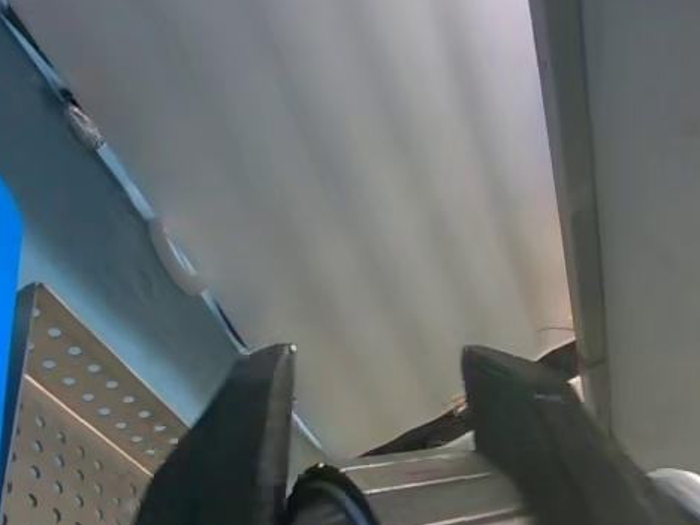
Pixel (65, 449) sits 27.8 centimetres from the camera.
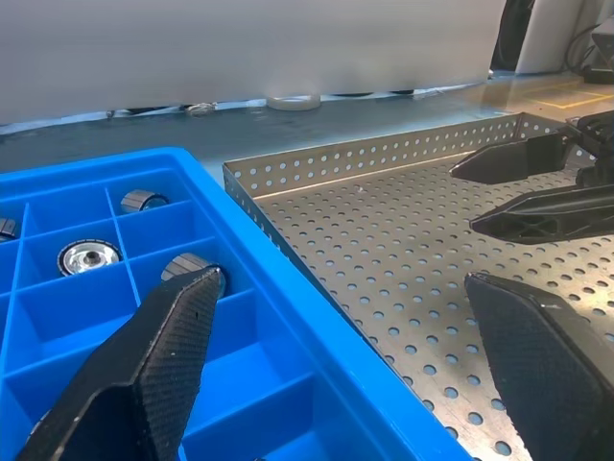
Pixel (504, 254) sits 27.5 centimetres from the camera.
